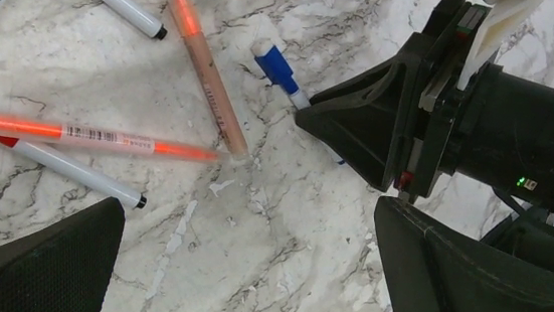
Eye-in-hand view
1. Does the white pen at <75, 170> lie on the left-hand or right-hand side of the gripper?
Left.
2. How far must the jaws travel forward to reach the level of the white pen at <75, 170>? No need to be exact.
5 centimetres.
